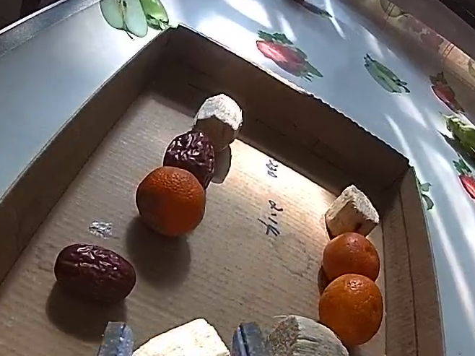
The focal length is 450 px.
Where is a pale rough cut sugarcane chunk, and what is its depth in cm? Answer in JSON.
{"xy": [351, 212], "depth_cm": 25.2}
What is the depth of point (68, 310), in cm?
17.0
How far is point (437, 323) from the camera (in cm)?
20.2
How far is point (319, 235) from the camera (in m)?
0.258
